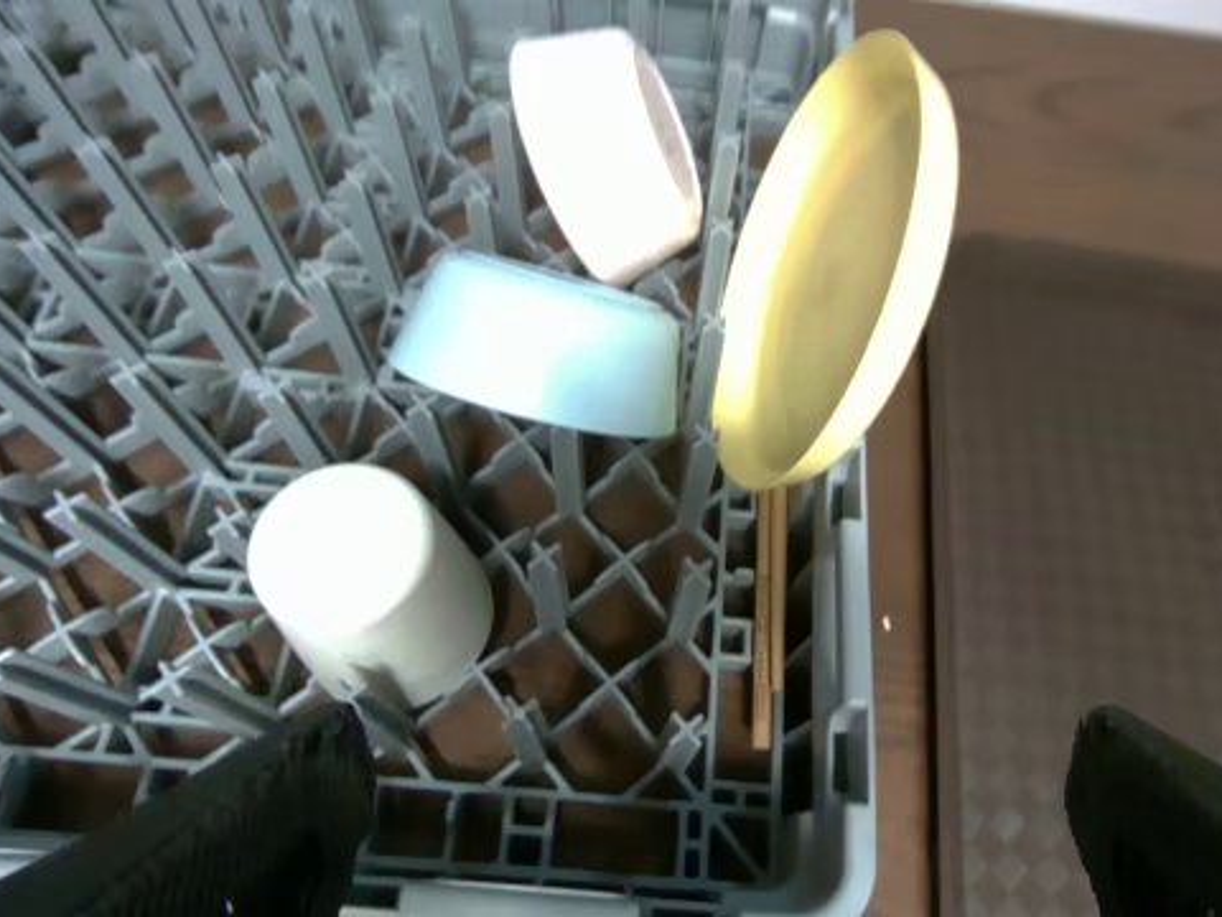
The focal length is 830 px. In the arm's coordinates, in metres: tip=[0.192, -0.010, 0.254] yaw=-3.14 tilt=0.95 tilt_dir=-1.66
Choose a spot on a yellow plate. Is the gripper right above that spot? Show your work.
Yellow plate: at (849, 225)
Spot straight below the gripper: (623, 850)
Gap right in the image ≈ 0.080 m
Gap up in the image ≈ 0.243 m
Image right, in the arm's axes = (cos(yaw), sin(yaw)) = (cos(-3.14), sin(-3.14)) = (-1.000, -0.002)
Image up, in the arm's axes = (-sin(yaw), cos(yaw)) = (0.002, -1.000)
Move = gap right × image right + gap up × image up = 0.080 × (-1.000, -0.002) + 0.243 × (0.002, -1.000) = (-0.080, -0.243) m
Target = tip + move = (0.192, -0.010) + (-0.080, -0.243) = (0.112, -0.253) m
Distance to move = √((-0.080)² + (-0.243)²) = 0.256 m
Lined up (within 0.02 m)? 0.256 ≥ 0.02, so no
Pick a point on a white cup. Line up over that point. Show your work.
White cup: at (362, 569)
Spot straight below the gripper: (623, 850)
Gap right in the image ≈ -0.090 m
Gap up in the image ≈ 0.075 m
Image right, in the arm's axes = (cos(yaw), sin(yaw)) = (cos(-3.14), sin(-3.14)) = (-1.000, -0.002)
Image up, in the arm's axes = (-sin(yaw), cos(yaw)) = (0.002, -1.000)
Move = gap right × image right + gap up × image up = -0.090 × (-1.000, -0.002) + 0.075 × (0.002, -1.000) = (0.090, -0.075) m
Target = tip + move = (0.192, -0.010) + (0.090, -0.075) = (0.282, -0.085) m
Distance to move = √(0.090² + (-0.075)²) = 0.117 m
Already lined up (within 0.02 m)? 0.117 ≥ 0.02, so no
